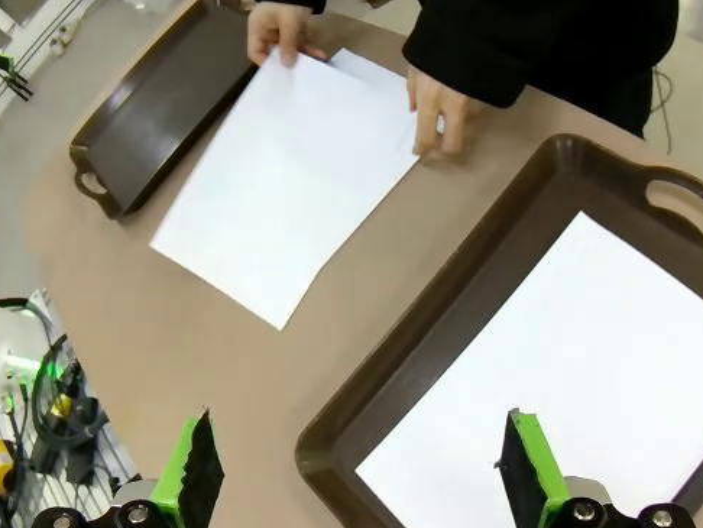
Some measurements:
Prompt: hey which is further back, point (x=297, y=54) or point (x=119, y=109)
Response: Point (x=119, y=109) is further away.

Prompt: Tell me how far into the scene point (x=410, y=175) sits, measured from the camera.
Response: Its depth is about 52.6 centimetres.

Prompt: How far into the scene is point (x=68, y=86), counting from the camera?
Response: 314.5 centimetres, roughly.

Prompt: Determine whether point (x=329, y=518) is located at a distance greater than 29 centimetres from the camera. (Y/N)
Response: Y.

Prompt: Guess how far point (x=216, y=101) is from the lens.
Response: The camera is 67.7 centimetres from point (x=216, y=101).

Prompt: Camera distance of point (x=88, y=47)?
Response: Depth: 327.2 centimetres.

